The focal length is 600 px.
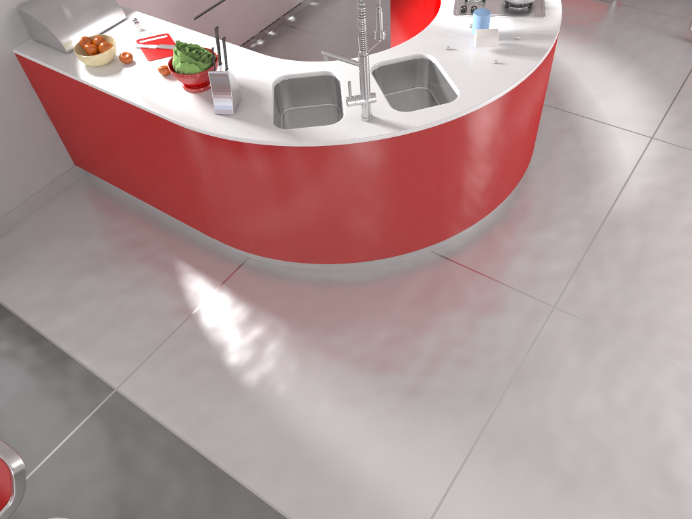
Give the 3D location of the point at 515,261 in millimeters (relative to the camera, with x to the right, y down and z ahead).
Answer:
(885, 9, 3119)

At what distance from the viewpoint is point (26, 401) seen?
110 inches

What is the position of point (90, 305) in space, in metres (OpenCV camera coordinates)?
(-1.33, 0.24, 3.12)

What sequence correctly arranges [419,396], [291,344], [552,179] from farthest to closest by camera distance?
1. [552,179]
2. [291,344]
3. [419,396]

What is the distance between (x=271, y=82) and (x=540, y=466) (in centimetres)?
204

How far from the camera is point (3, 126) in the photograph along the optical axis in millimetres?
3269

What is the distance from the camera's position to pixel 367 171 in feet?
8.55

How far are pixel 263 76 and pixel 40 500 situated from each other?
6.81 feet

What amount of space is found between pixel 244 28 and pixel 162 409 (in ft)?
9.83

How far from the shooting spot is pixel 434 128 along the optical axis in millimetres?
2527

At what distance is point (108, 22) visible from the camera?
126 inches

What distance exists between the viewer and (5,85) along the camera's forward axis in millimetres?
3186

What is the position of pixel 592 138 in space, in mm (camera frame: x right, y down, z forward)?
(1521, -745, 3701)

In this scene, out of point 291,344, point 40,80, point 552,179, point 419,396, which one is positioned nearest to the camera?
point 419,396

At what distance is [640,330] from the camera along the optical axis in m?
2.80

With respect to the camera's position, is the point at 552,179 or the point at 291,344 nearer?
the point at 291,344

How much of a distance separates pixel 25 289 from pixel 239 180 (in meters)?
1.43

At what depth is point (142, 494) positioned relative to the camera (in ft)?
8.08

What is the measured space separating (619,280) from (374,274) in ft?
4.01

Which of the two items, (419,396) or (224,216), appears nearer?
(419,396)

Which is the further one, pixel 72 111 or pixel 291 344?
pixel 72 111

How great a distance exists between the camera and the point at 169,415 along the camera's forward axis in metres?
2.69

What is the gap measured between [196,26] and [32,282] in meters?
2.03
